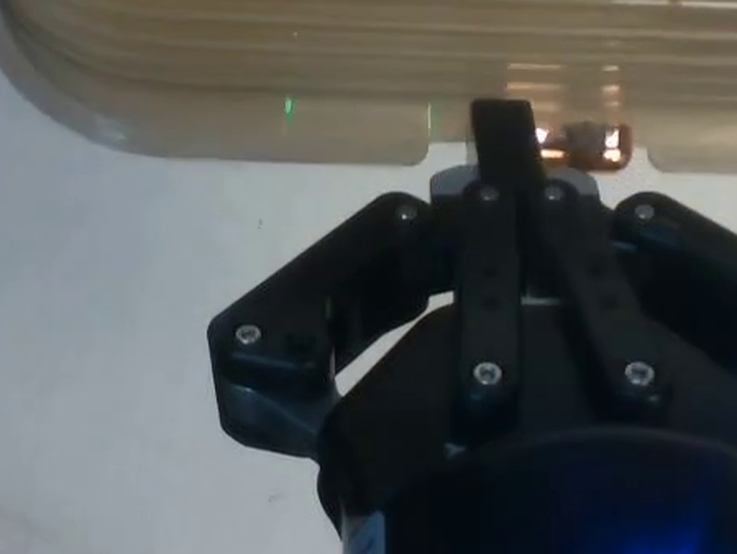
Next: the surface at <240, 176> or the surface at <245, 489>, which is closer to the camera? -> the surface at <240, 176>
Next: the surface at <36, 83> or the surface at <123, 354>, which is closer to the camera? -> the surface at <36, 83>
What is the distance between the camera and the surface at <143, 393>? I need it in m. -> ~0.618 meters
